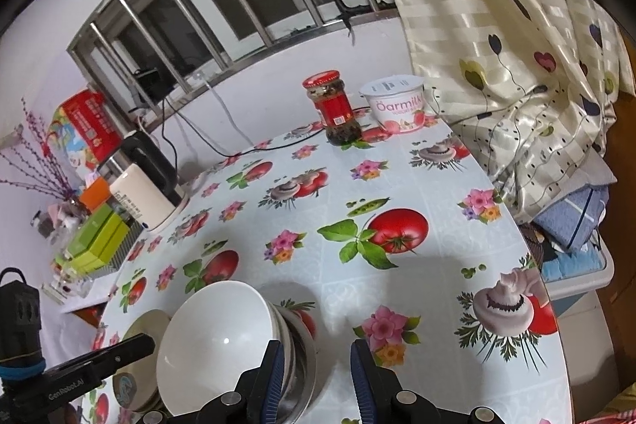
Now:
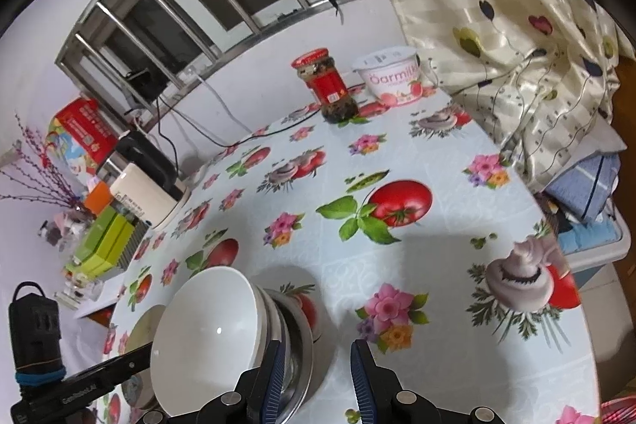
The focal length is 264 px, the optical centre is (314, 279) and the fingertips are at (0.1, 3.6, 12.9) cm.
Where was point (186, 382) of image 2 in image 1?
[192, 388]
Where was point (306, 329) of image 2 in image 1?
[309, 343]
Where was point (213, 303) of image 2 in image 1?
[220, 315]
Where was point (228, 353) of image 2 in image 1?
[233, 363]
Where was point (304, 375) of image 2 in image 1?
[307, 386]
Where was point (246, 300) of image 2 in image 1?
[254, 314]
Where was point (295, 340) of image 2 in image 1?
[300, 356]
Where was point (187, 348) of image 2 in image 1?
[193, 355]
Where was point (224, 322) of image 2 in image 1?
[230, 333]
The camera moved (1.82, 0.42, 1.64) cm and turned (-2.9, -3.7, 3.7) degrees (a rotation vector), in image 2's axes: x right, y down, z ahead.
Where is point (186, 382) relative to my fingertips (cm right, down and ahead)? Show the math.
Match in image 1: (192, 388)
Lens distortion: large, but it mostly cancels out here
Corrected for the turn = (192, 388) rotated by (2.9, 3.7, -3.7) degrees = (221, 377)
Shift in x = 221 - 186 = 35 px
Pixels from centre = 221 - 314 = -93 px
Depth = (focal length × move right - pixels from centre × move ahead) / shift = (264 × 1.82 - (-93) × 1.64) / 35 = (480.48 - (-152.52)) / 35 = 633 / 35 = 18.1 cm
Right of the camera ≈ -10.2 cm
Down from the camera ≈ 8.2 cm
Offset = (right, down, depth) - fingertips = (-10.2, 8.2, 18.1) - (0.1, 3.6, 12.9) = (-10.3, 4.6, 5.2) cm
Between the fingers? no
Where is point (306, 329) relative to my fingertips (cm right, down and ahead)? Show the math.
Match in image 1: (309, 343)
Lens distortion: small
Corrected for the turn = (309, 343) rotated by (2.9, 3.7, -3.7) degrees = (330, 329)
Shift in x = 330 - 306 = 24 px
Pixels from centre = 330 - 314 = 16 px
Depth = (focal length × move right - pixels from centre × move ahead) / shift = (264 × 1.82 - 16 × 1.64) / 24 = (480.48 - 26.24) / 24 = 454.24 / 24 = 18.9 cm
Right of the camera = (x - centre x) × depth / focal length = (306 - 314) × 18.9 / 264 = -0.6 cm
Down from the camera = (y - centre y) × depth / focal length = (329 - 279) × 18.9 / 264 = 3.6 cm
Offset = (right, down, depth) - fingertips = (-0.6, 3.6, 18.9) - (0.1, 3.6, 12.9) = (-0.7, 0.0, 6.0) cm
Between the fingers? no
